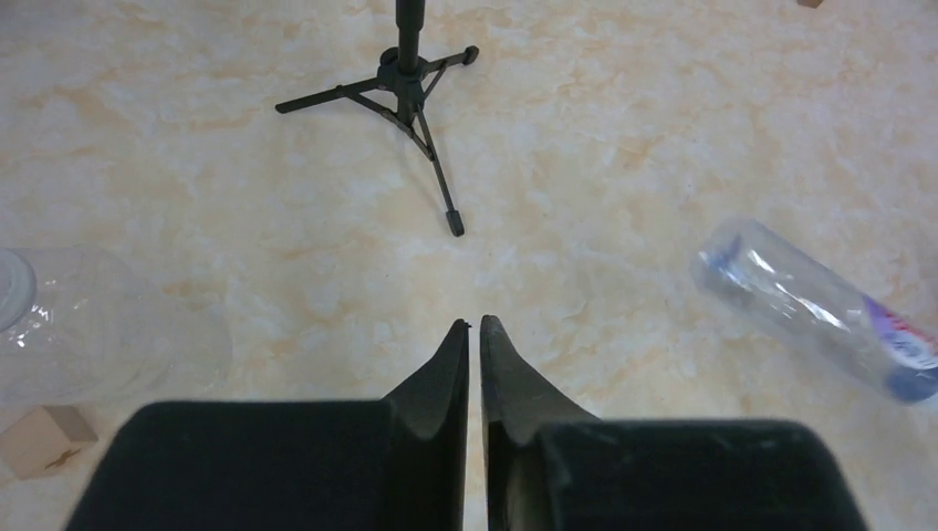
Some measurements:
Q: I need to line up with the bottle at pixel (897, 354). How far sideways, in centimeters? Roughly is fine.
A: It's 25 centimetres right.
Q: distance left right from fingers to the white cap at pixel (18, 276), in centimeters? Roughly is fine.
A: Estimate: 15 centimetres left.
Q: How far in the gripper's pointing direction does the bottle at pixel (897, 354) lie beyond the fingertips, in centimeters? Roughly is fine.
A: Something like 6 centimetres.
